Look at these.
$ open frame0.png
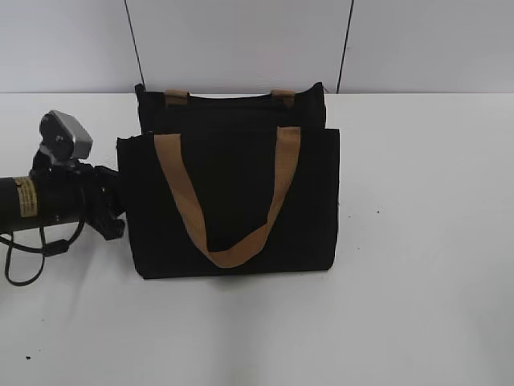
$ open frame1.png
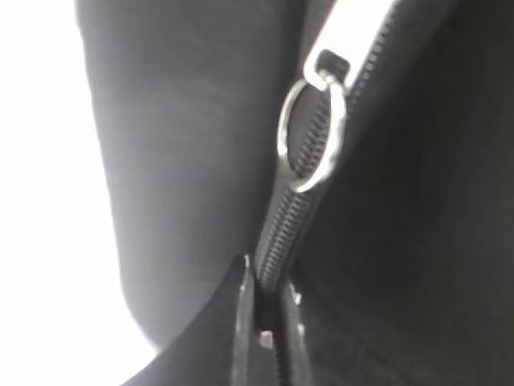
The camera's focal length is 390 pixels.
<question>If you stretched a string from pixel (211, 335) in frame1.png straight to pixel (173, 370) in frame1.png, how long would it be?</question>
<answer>1.3 cm</answer>
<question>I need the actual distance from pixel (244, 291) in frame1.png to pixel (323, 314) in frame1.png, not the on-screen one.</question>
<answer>2.0 cm</answer>
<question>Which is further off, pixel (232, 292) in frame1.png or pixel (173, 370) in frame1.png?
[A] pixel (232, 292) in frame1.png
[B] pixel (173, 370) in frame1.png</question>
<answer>A</answer>
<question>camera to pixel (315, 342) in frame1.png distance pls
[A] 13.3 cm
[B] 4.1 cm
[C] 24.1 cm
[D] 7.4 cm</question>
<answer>D</answer>
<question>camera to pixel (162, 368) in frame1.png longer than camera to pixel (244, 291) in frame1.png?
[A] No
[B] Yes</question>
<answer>A</answer>
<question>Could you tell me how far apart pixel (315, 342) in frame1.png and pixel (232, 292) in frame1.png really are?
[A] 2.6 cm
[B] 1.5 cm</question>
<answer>A</answer>
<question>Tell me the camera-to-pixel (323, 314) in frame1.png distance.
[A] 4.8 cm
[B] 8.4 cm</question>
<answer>B</answer>
